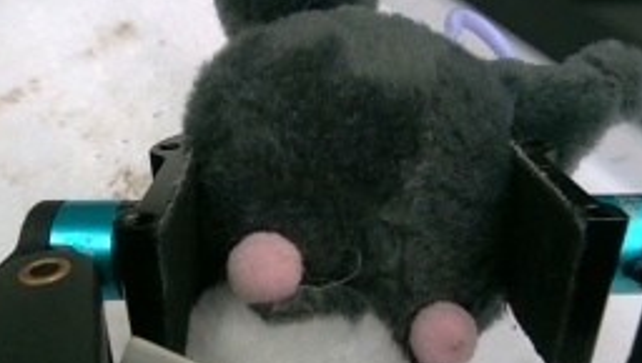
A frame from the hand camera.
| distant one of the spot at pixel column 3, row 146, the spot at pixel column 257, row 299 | The spot at pixel column 3, row 146. |
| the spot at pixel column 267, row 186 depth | 9.3cm. |
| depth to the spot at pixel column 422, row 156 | 9.3cm. |
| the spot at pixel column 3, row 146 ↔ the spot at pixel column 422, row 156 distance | 17.6cm. |
